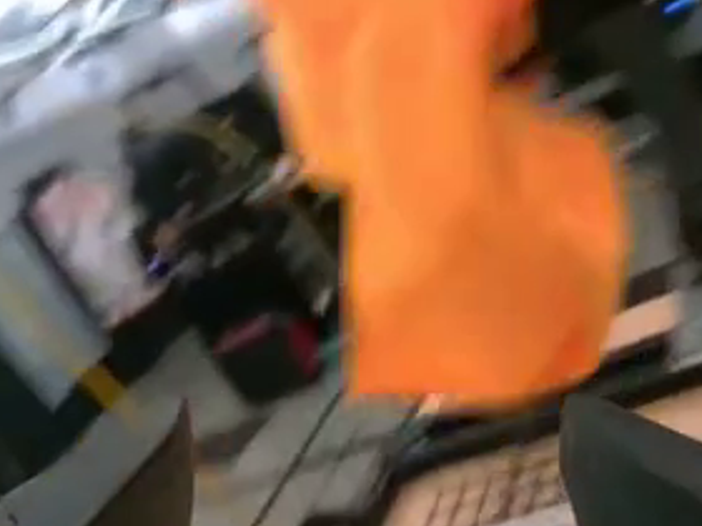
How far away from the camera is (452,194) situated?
0.763 feet

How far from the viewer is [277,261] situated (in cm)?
465.2

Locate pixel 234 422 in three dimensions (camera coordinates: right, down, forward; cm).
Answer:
(-65.6, 89.2, 450.5)

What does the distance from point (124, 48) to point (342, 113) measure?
5155 mm

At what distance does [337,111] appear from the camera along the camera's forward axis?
0.785ft

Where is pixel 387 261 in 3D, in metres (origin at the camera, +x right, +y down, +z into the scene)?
(0.010, 0.000, 0.237)

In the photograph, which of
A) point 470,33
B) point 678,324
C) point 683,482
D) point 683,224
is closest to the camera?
point 683,482

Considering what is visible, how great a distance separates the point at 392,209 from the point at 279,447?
3650mm

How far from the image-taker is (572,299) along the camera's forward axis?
24.7 centimetres

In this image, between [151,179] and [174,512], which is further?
[151,179]

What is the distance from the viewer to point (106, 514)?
69 millimetres

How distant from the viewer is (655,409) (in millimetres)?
653

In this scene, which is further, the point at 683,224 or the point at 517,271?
the point at 683,224

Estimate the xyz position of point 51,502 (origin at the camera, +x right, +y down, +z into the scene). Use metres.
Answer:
(-0.027, 0.021, 0.071)

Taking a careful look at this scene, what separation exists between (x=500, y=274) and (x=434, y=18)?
7.5 centimetres

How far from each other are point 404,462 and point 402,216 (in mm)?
592

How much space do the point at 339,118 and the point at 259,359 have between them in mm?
4108

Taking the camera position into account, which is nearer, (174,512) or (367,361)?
(174,512)

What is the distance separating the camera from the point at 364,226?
240 millimetres

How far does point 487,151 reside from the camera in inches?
9.19

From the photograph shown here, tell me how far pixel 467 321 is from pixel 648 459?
0.153 m

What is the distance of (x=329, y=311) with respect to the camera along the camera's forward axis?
473.6cm

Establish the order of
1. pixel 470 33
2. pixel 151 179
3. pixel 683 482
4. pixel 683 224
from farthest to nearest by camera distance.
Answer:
pixel 151 179
pixel 683 224
pixel 470 33
pixel 683 482
